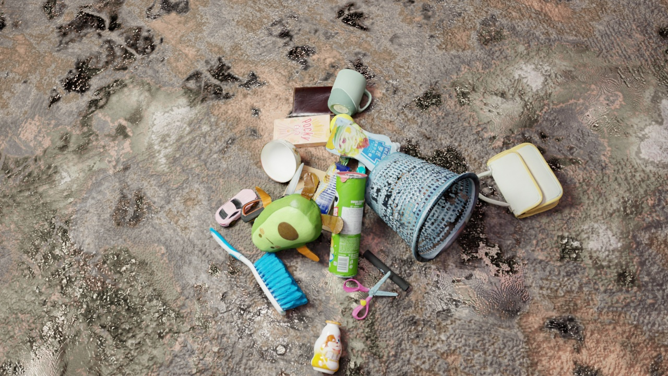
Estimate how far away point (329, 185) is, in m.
1.161
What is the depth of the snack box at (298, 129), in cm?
130.4
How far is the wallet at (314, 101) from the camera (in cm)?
134.2
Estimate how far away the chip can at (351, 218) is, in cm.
109.5
